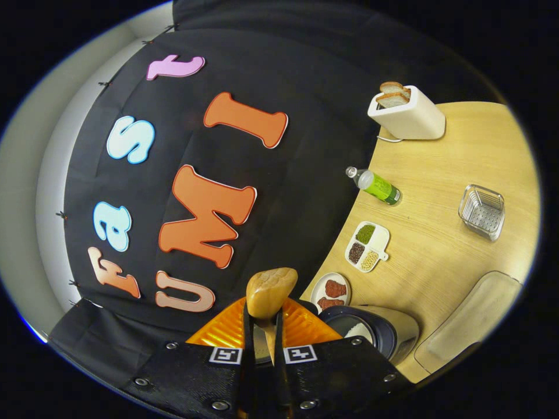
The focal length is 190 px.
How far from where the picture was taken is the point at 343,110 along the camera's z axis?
641 millimetres

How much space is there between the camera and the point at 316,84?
1.919 feet

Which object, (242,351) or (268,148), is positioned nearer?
(242,351)

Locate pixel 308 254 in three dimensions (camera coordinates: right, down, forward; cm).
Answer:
(12.7, 21.9, 77.4)

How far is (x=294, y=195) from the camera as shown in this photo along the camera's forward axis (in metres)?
0.695

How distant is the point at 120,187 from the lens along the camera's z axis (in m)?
0.521

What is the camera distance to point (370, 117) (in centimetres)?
67.2

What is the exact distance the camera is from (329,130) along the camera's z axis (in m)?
0.656

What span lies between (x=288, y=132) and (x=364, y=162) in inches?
14.20

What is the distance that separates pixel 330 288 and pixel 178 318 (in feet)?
2.686

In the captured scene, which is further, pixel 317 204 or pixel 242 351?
pixel 317 204

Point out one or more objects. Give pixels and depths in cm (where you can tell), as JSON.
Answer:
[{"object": "table", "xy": [433, 267]}, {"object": "cooker", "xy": [378, 332]}, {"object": "white toaster", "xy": [406, 113]}, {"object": "green bottle", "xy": [375, 186], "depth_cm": 46.5}, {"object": "small plate", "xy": [331, 288], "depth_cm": 63.7}, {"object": "clear ribbed holder", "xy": [483, 213]}]

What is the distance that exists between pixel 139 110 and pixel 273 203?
696mm

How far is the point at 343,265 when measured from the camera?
662mm

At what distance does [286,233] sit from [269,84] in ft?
2.182

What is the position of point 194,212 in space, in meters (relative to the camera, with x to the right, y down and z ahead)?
(-0.302, 0.012, 0.611)

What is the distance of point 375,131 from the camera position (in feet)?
2.290

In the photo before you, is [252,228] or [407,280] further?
[252,228]
